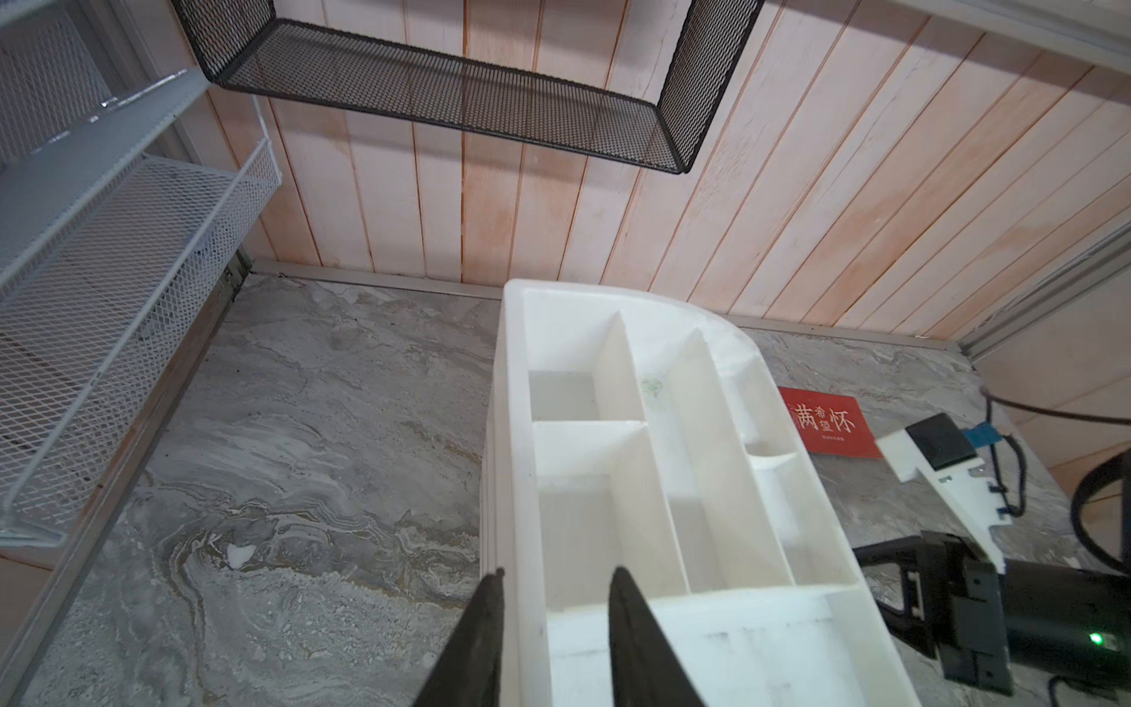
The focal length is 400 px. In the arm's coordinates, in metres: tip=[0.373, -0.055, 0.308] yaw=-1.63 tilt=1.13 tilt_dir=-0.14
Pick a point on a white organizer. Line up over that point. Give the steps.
White organizer: pixel (650, 467)
Spot straight below the gripper: (539, 604)
Gap right in the picture ≈ 0.048 m
Gap up in the picture ≈ 0.050 m
Picture right, in the arm's axes = (cos(yaw), sin(yaw)) = (cos(-1.63), sin(-1.63)) = (-0.059, -0.998)
Picture up, in the arm's axes = (-sin(yaw), cos(yaw)) = (0.998, -0.059)
Move = gap right × picture right + gap up × picture up = 0.048 × (-0.059, -0.998) + 0.050 × (0.998, -0.059) = (0.047, -0.051) m
Target = tip + move = (0.373, -0.055) + (0.047, -0.051) = (0.420, -0.106) m
Length of the move = √(0.047² + (-0.051)²) = 0.069 m
Lined up already (within 0.02 m)? 0.069 ≥ 0.02, so no
